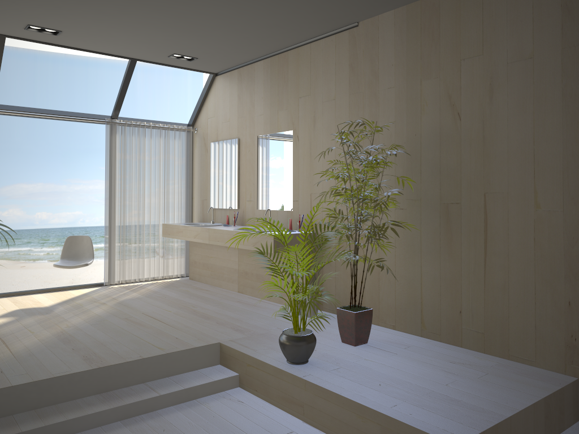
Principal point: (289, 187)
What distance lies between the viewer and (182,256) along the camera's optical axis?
22.6 feet

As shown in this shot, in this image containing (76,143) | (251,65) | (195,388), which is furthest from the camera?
(76,143)

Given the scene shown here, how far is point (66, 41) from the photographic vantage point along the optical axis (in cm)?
525

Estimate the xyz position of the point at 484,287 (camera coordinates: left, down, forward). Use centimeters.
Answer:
(-142, 73, 364)

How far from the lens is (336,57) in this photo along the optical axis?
486 cm

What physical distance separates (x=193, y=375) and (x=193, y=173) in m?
3.82

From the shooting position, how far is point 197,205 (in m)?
6.96

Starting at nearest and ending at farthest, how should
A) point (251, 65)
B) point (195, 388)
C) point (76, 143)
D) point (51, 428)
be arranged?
point (51, 428) → point (195, 388) → point (251, 65) → point (76, 143)

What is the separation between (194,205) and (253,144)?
1622 millimetres

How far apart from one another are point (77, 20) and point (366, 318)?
145 inches

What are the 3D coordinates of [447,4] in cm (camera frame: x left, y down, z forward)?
(-124, -143, 392)

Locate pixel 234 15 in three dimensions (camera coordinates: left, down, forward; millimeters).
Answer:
(488, -1534, 4477)

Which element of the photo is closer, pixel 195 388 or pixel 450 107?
pixel 195 388

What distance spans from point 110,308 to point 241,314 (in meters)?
1.36

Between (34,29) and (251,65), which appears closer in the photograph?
(34,29)

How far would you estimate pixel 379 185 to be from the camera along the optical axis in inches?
147

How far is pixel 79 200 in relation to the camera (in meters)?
15.6

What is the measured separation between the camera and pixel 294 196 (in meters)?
5.32

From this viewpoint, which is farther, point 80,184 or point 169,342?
point 80,184

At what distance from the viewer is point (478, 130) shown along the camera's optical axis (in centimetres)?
370

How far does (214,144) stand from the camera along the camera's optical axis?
658 cm

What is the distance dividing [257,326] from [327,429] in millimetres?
1512

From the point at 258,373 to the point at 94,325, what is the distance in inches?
69.0
